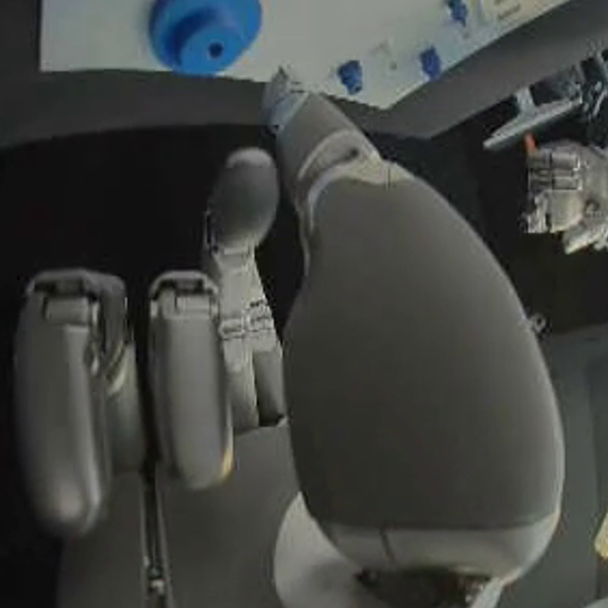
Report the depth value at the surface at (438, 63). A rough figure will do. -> 24 centimeters
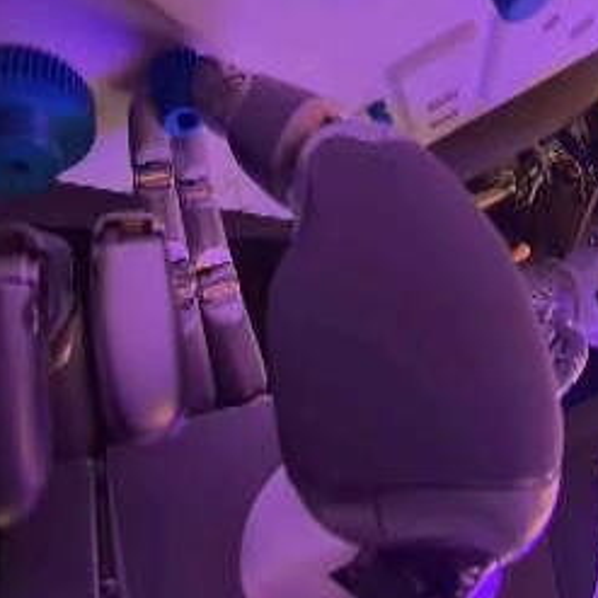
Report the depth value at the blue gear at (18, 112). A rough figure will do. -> 7 centimeters
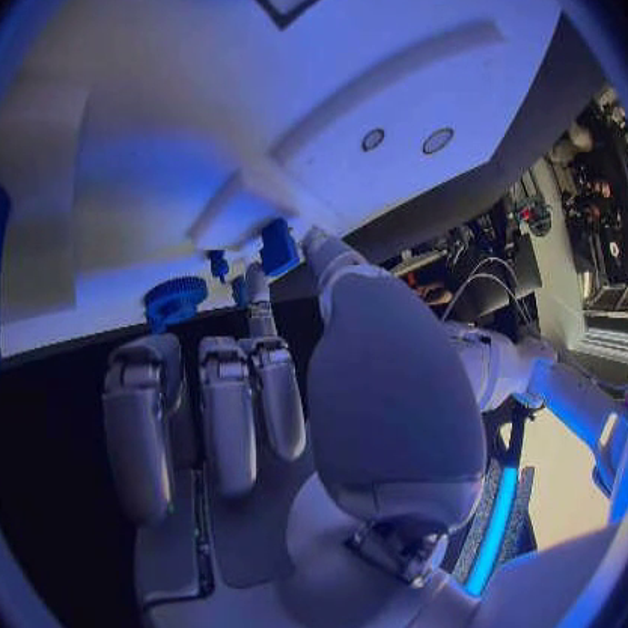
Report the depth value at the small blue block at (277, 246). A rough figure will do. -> 13 centimeters
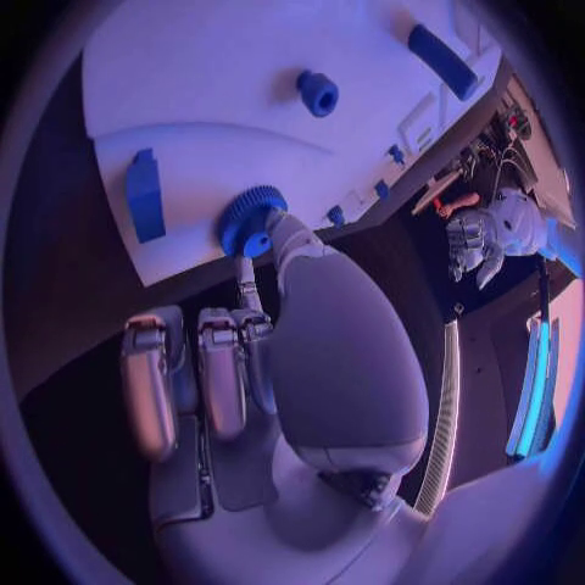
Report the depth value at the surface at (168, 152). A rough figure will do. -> 5 centimeters
